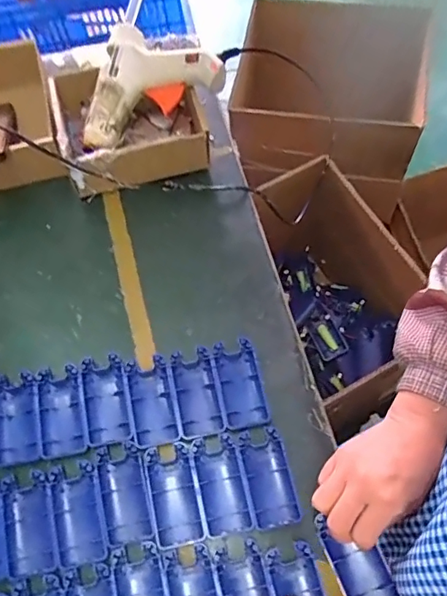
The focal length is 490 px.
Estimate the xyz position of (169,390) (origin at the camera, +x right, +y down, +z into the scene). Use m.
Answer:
(-0.055, 0.096, 0.486)

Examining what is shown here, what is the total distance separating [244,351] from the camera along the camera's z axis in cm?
50.6

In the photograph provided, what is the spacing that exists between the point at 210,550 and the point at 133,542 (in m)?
0.071

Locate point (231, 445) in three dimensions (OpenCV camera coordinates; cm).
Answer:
(0.8, 14.5, 45.7)

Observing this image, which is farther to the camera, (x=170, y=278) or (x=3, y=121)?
(x=3, y=121)

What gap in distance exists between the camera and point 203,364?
0.504 metres

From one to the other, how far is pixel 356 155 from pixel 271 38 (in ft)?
1.025

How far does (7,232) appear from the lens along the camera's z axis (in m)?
0.600

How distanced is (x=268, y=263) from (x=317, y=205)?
32.9 cm

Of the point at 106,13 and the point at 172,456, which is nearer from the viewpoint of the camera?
the point at 172,456

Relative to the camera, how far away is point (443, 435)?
0.377 m

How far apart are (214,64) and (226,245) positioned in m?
0.190

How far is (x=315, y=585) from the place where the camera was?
0.396 m

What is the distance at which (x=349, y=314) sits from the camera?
0.858m

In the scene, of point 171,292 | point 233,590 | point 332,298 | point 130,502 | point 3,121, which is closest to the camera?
point 233,590

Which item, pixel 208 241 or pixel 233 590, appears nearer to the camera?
pixel 233 590

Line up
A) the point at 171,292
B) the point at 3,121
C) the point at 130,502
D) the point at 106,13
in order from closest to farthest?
the point at 130,502 → the point at 171,292 → the point at 3,121 → the point at 106,13

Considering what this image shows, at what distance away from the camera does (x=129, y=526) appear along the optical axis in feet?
1.402

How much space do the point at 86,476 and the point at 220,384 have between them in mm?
158

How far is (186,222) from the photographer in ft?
1.948

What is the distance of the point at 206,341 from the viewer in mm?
518

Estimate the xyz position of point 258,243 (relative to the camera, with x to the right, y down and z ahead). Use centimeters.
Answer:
(4.1, -5.9, 58.0)

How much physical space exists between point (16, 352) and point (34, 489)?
0.149 metres
